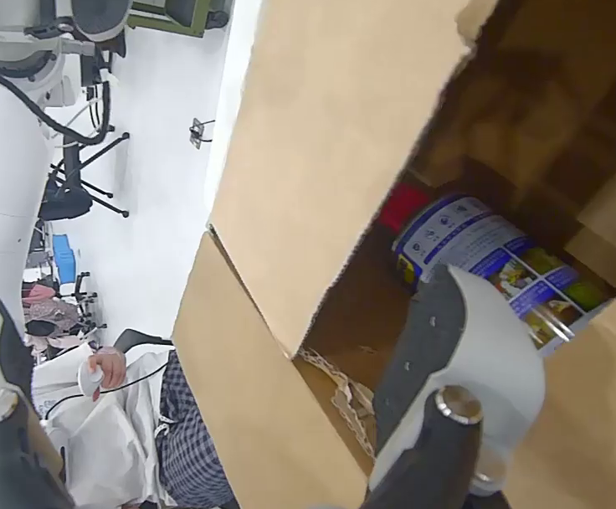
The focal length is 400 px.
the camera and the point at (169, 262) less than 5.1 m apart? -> yes
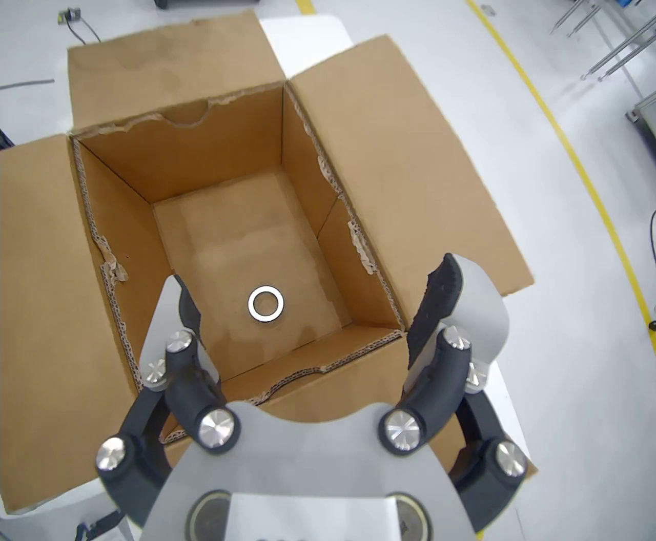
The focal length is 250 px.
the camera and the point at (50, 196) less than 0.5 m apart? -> yes
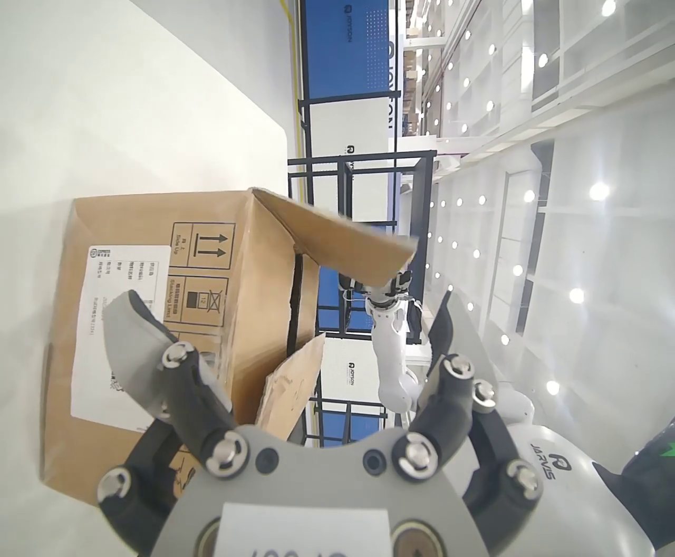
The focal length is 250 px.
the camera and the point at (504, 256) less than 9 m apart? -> yes
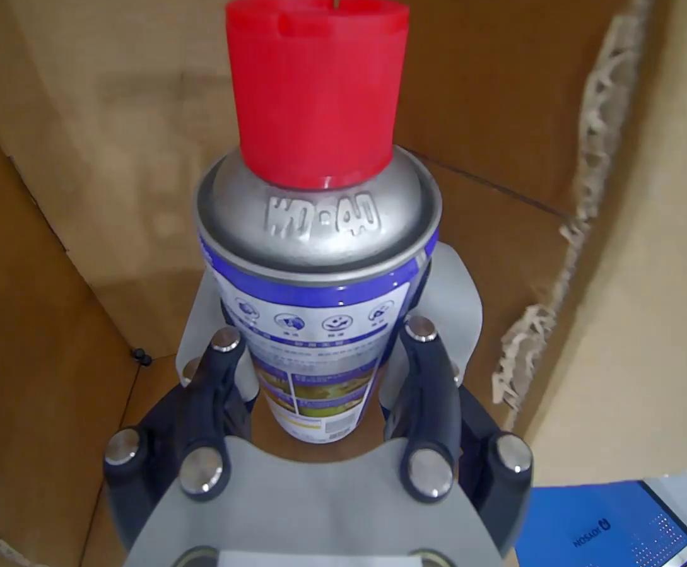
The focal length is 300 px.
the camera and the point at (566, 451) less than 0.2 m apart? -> yes
